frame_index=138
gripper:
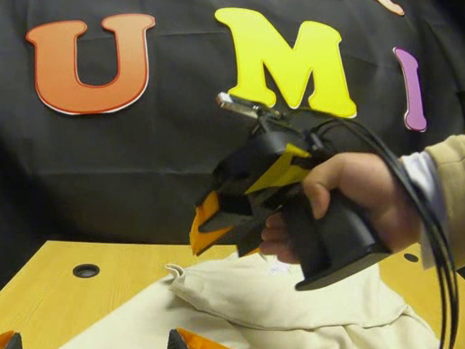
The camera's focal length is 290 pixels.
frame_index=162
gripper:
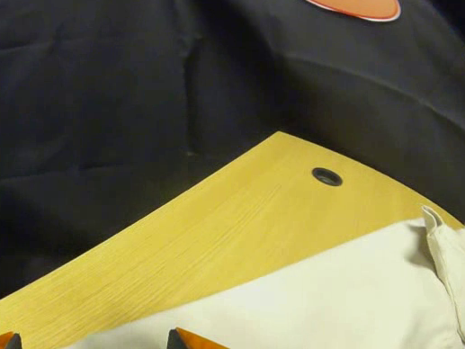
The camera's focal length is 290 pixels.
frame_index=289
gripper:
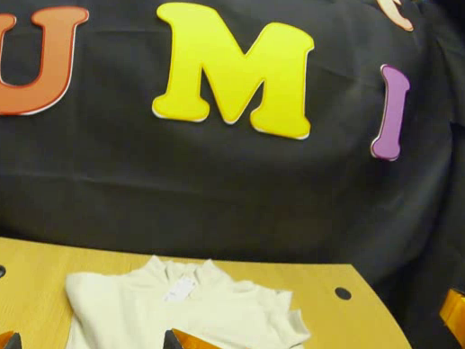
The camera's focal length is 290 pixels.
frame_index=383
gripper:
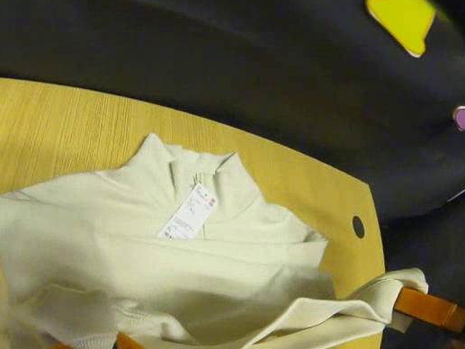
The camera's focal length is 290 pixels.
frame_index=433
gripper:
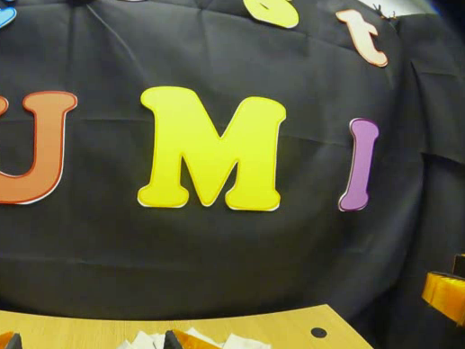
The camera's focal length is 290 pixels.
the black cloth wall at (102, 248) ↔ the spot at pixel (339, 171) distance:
52 centimetres
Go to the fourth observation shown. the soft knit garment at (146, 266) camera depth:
27 centimetres
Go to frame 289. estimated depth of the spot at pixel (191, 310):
44 centimetres
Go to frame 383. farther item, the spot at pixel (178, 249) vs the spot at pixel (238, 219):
The spot at pixel (238, 219)
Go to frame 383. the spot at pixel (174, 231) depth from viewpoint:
30 centimetres
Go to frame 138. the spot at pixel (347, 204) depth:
20 centimetres
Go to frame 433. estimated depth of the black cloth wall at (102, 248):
46 centimetres
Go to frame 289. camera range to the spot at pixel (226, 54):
55 centimetres
